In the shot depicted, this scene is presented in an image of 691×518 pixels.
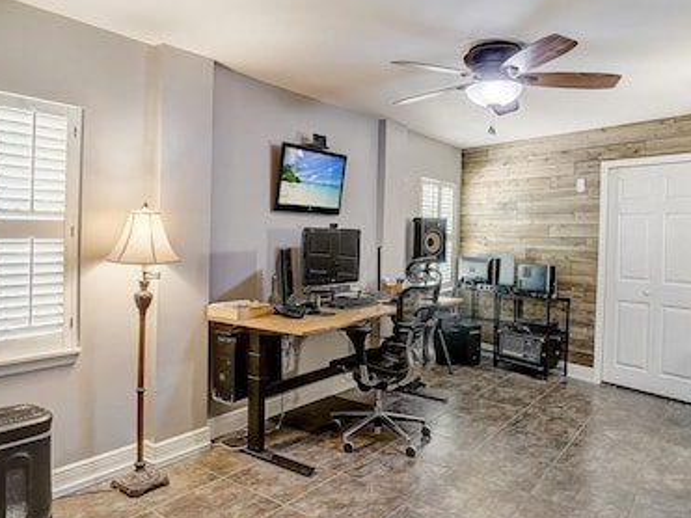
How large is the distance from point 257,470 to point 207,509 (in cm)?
47

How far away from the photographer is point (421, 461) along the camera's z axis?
3154mm

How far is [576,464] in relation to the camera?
316 cm

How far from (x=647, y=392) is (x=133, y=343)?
4487mm

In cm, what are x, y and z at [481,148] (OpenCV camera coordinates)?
(163, -134, 591)

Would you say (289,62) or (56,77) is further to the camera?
(289,62)

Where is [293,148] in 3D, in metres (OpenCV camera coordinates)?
(-0.42, -0.88, 3.86)

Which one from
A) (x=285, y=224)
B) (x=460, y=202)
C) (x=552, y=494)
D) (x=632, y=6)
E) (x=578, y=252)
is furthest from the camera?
(x=460, y=202)

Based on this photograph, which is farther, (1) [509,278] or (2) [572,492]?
(1) [509,278]

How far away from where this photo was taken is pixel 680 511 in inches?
105

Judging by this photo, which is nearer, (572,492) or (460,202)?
(572,492)

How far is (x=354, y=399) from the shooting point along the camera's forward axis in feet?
14.2

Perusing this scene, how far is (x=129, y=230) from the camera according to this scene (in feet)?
8.85

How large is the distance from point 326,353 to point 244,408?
0.96m

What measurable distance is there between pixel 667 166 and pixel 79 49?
15.7ft

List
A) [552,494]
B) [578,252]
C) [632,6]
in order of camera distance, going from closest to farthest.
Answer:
[632,6]
[552,494]
[578,252]

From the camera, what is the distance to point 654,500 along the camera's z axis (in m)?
2.77

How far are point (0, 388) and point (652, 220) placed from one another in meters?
5.16

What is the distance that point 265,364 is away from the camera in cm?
317

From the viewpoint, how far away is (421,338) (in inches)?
136

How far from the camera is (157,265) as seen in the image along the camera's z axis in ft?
9.74

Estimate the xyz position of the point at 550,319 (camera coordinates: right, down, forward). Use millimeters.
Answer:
(2175, 639, 5298)

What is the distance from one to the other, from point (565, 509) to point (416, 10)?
8.83ft
